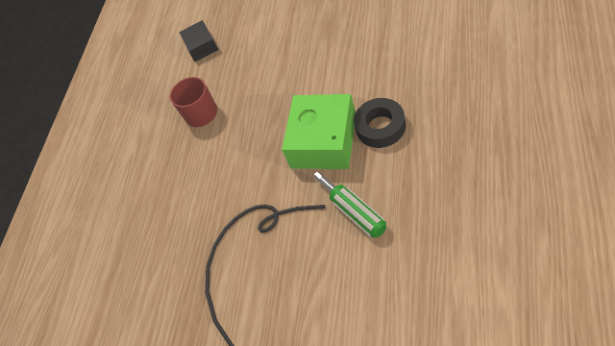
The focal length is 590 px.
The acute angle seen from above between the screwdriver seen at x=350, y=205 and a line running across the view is 49 deg.
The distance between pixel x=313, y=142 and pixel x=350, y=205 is 0.09 m.
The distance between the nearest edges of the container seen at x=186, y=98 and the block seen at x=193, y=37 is 0.07 m.
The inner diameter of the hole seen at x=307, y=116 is 0.02 m.
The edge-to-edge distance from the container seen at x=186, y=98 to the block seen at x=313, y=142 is 0.12 m.
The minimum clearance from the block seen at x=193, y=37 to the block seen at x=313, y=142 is 0.19 m.
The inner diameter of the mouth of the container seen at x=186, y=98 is 0.05 m.
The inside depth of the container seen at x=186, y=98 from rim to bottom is 0.04 m.
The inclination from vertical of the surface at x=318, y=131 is 90 deg.
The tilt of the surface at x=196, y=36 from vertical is 90 deg.
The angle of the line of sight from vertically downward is 35 deg.
